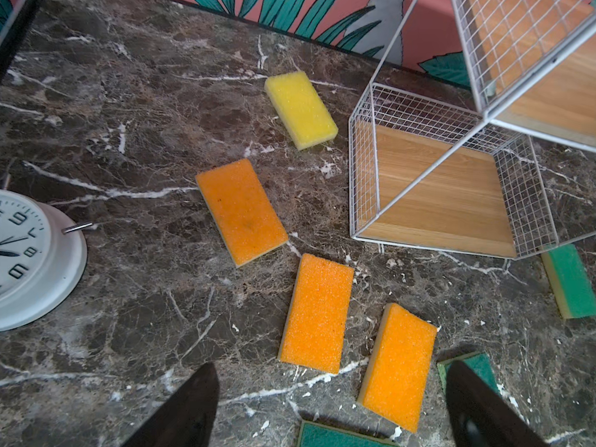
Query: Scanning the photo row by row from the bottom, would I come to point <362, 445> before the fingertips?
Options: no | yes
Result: yes
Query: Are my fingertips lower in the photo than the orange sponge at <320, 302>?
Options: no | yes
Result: yes
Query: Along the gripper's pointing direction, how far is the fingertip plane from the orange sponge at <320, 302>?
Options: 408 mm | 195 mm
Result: 195 mm
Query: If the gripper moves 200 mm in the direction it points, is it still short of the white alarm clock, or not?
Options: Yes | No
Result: No
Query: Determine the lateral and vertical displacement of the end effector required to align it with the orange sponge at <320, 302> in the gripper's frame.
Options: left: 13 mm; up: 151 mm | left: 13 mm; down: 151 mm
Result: left: 13 mm; down: 151 mm
